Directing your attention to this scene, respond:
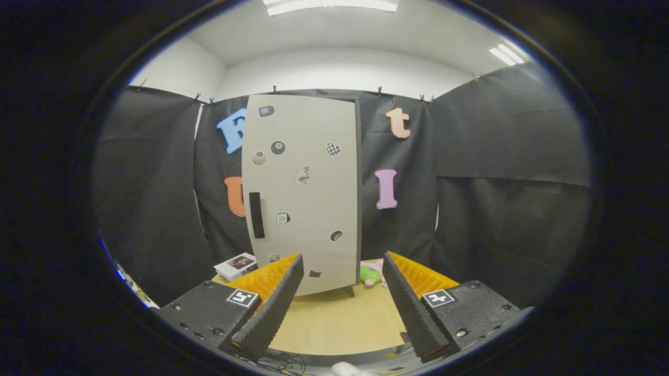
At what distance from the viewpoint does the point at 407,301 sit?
78mm

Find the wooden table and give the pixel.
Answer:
[339,319]

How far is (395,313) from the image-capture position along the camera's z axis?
381 mm

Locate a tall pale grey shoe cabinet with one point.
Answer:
[302,193]

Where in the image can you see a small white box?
(237,266)

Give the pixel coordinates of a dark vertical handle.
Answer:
(256, 215)
